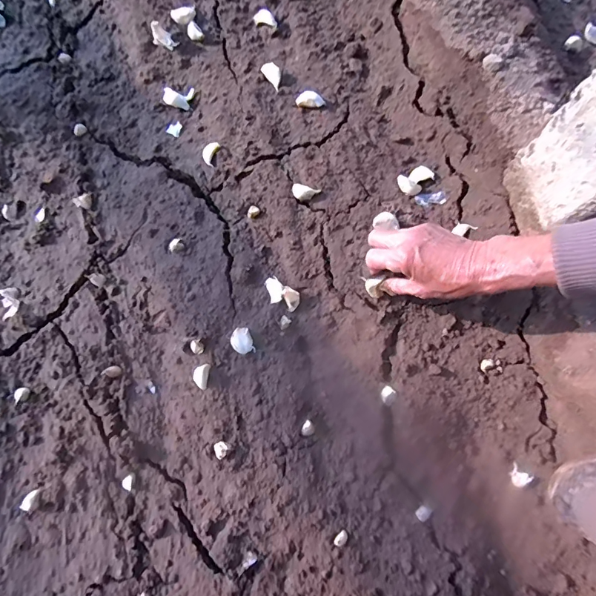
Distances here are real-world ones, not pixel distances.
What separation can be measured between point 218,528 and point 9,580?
0.227 m

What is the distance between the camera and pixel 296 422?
20.12 inches

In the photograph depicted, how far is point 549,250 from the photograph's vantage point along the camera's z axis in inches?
14.70

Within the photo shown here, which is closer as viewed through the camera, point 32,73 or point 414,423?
point 414,423

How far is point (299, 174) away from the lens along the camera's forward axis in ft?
1.880

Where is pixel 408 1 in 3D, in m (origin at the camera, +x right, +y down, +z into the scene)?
(0.161, -0.433, 0.618)

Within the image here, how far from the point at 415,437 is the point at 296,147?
40.7 cm

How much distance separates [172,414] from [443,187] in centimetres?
45.7

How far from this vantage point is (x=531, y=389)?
0.490 metres

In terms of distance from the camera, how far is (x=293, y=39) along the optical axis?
655 millimetres

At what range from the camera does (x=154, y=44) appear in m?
0.649

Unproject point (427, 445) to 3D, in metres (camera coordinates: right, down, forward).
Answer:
(0.151, 0.172, 0.494)

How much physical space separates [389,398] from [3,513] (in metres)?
0.461

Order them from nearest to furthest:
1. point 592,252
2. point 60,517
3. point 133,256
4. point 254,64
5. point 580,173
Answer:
point 592,252 < point 580,173 < point 60,517 < point 133,256 < point 254,64

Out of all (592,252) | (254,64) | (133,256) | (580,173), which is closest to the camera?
(592,252)

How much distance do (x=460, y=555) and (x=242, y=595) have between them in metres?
0.242

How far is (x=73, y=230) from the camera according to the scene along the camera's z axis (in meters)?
0.590

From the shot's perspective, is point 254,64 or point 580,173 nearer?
point 580,173

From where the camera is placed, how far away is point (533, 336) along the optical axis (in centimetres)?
49.3

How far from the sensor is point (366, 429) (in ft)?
1.651

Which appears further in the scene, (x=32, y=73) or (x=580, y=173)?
(x=32, y=73)

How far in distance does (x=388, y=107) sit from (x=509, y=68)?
160 mm

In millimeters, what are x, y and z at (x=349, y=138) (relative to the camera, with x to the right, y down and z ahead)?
(72, -222, 590)
